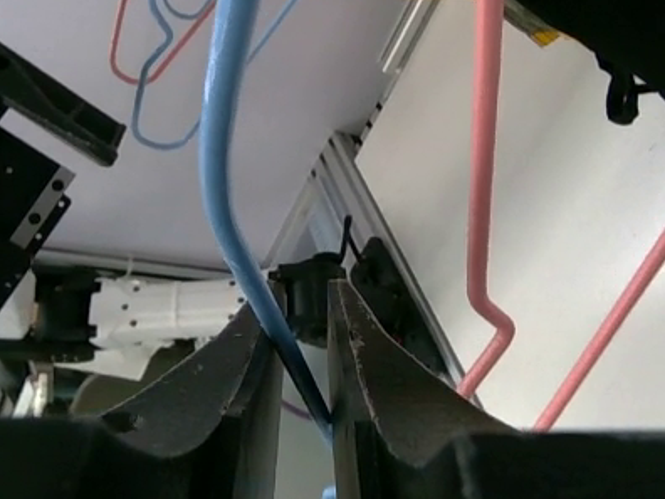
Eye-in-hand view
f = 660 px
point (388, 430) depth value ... 71 mm
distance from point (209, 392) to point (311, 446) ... 846 mm
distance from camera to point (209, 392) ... 85 mm
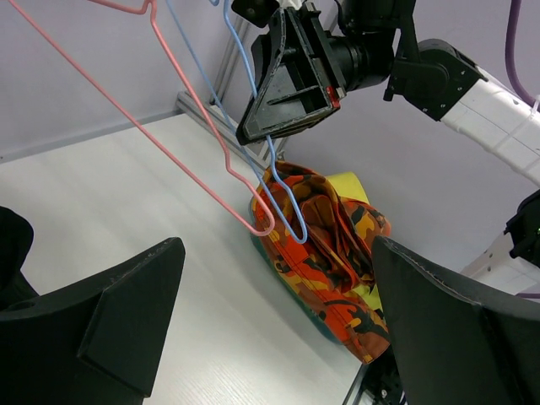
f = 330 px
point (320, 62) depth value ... 293 mm
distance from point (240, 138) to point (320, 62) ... 99 mm
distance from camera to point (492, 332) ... 65 mm
